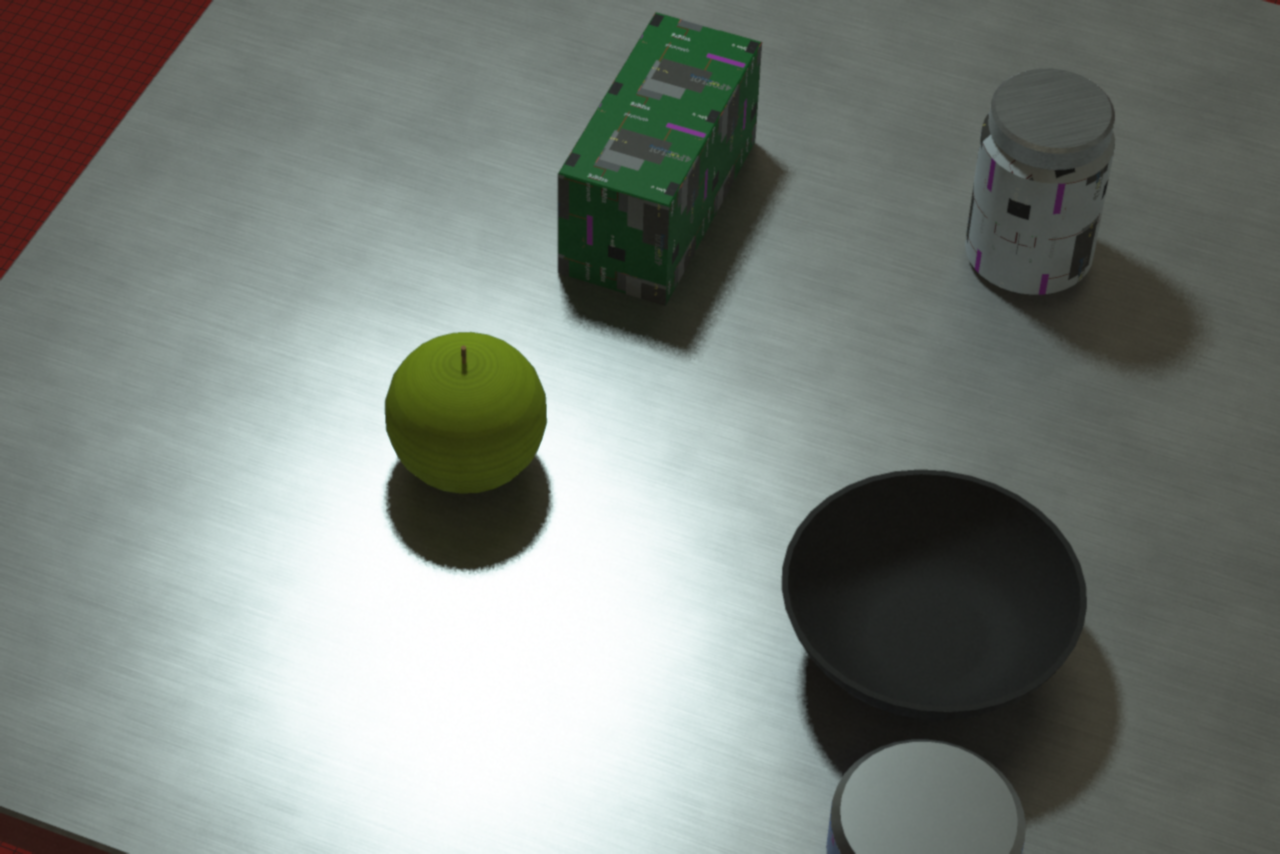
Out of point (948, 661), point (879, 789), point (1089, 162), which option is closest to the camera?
point (879, 789)

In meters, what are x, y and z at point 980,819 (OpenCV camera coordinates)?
(0.148, 0.170, 1.271)

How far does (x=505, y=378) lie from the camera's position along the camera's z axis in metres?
1.388

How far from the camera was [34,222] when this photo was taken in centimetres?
244.0

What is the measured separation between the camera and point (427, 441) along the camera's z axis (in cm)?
138.3

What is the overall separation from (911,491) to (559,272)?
0.798 ft

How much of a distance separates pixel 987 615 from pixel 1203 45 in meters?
0.437

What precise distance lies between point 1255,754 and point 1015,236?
0.993 ft

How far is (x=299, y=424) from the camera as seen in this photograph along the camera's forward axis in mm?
1457

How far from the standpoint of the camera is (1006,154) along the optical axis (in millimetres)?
1463

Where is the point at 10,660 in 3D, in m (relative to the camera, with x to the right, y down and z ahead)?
(-0.292, 0.108, 1.359)

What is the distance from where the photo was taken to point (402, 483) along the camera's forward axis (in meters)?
1.433

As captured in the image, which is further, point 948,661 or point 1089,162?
point 1089,162

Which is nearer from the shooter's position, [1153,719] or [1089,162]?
[1153,719]

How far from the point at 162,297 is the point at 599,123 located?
24.3 cm

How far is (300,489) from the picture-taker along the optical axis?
4.690 ft

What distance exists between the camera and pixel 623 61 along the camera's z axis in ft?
5.369
